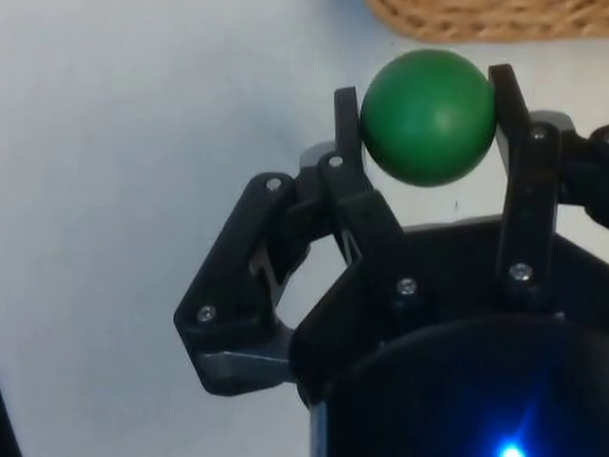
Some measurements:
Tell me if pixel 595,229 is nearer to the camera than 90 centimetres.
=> yes
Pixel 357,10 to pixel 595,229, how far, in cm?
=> about 18.2 centimetres
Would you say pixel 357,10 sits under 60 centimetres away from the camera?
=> yes
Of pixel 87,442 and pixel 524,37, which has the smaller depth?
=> pixel 524,37
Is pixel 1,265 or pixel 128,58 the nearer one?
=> pixel 128,58
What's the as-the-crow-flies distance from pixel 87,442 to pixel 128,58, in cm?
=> about 26.9 centimetres
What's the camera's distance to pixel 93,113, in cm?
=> about 41.0 centimetres
